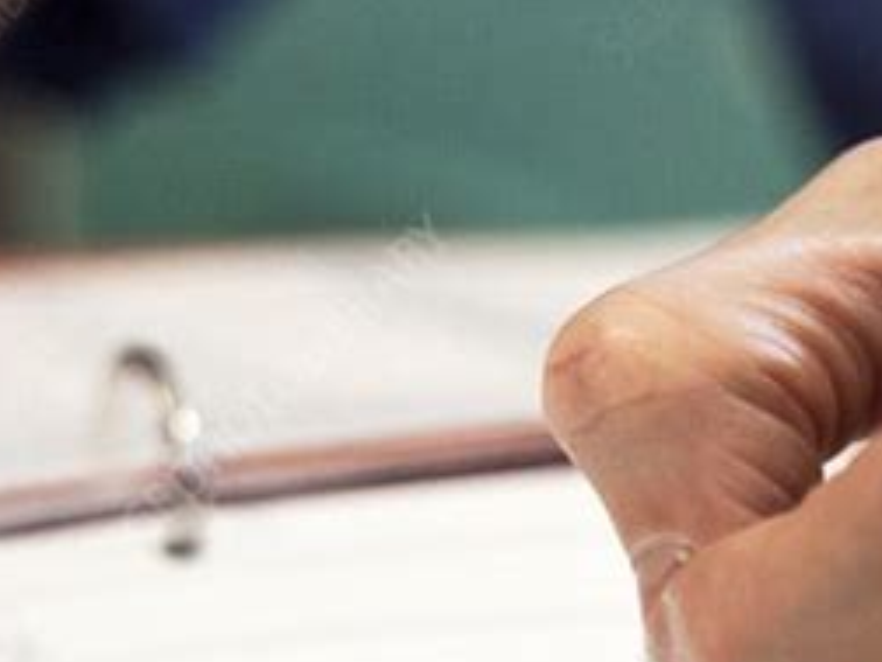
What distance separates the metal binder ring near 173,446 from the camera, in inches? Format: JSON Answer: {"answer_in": 23.3}
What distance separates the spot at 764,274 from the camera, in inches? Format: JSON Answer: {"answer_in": 17.8}
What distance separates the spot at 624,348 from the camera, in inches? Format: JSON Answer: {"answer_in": 17.7}
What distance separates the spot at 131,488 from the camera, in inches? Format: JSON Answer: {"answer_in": 23.3}
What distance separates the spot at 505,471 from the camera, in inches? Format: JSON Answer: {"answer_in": 23.4}
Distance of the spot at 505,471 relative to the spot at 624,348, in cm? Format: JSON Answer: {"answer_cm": 14.6}
